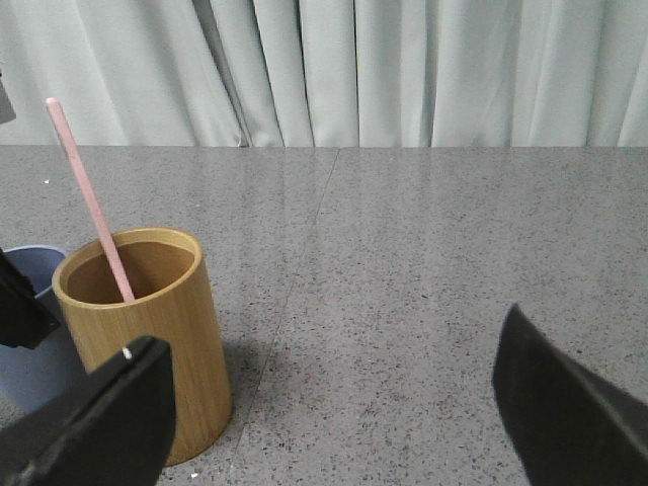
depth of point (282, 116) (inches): 29.9
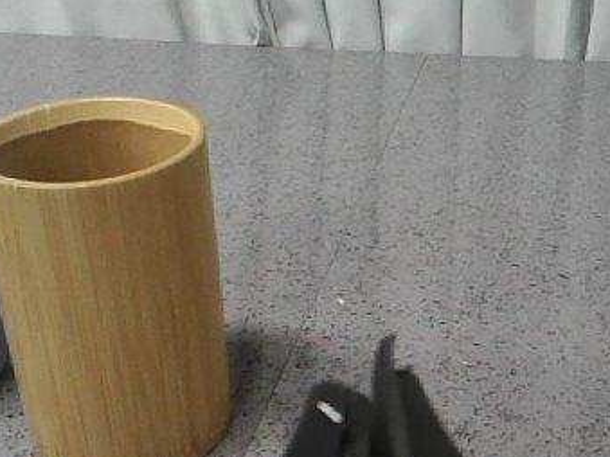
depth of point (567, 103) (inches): 26.2
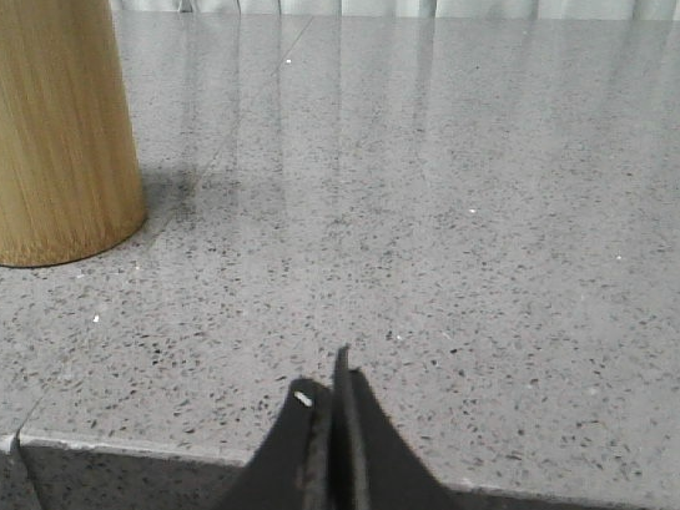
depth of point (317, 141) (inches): 15.2
